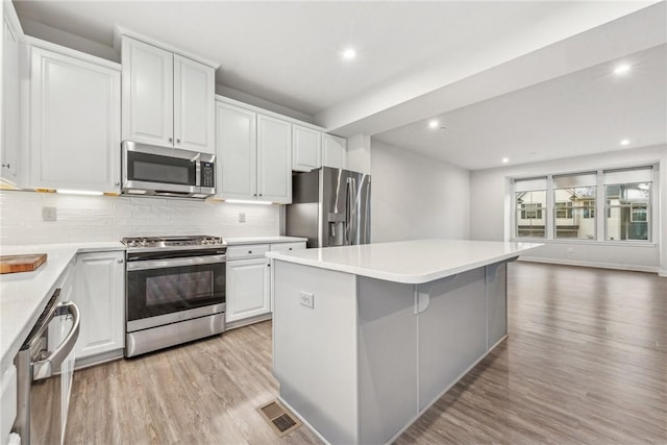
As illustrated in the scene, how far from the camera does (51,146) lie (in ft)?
7.23

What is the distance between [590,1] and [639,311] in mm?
3653

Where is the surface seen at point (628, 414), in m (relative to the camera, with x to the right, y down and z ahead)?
(1.73, 1.12, 1.67)

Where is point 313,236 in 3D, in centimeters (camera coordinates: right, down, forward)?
(-25, 17, 354)

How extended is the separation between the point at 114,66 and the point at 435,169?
649 centimetres

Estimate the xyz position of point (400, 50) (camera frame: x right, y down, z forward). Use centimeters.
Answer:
(64, -164, 271)

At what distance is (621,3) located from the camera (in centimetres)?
187

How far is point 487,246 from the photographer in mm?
2330

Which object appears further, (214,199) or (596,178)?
(596,178)

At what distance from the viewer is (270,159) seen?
3504 mm

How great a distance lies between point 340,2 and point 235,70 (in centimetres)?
148

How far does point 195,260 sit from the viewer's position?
263cm

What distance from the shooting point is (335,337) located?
1418 millimetres

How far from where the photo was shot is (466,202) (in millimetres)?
8578

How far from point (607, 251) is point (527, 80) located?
6472 millimetres

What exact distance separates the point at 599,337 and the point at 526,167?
20.3ft

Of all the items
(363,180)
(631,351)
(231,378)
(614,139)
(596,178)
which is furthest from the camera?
(596,178)

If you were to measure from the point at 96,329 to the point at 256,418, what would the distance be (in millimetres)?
1522

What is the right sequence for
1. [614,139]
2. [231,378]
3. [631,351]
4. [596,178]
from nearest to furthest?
[231,378]
[631,351]
[614,139]
[596,178]

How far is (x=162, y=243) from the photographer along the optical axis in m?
2.50

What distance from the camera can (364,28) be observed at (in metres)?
2.43

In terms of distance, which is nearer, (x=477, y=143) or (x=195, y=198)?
(x=195, y=198)
